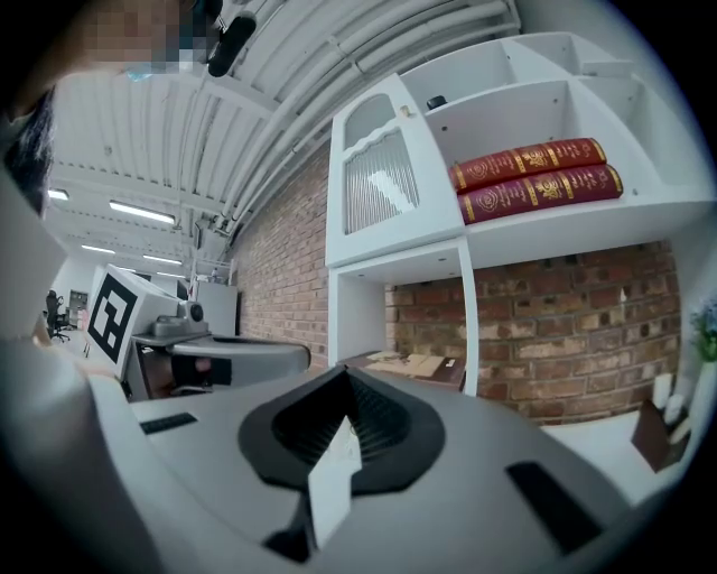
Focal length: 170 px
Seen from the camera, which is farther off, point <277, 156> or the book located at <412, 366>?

point <277, 156>

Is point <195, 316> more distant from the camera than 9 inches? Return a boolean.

false

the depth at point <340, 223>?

15.1 inches

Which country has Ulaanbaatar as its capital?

Ulaanbaatar is the capital of Mongolia.

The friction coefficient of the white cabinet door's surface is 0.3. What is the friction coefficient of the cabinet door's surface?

The friction coefficient of the cabinet door's surface is 0.3.

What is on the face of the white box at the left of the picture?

It is a black and white square marker pattern.

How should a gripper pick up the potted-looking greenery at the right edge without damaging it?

Hold it gently by whatever it stands in, and avoid squeezing the leaves or flowers.

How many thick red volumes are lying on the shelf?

Two.

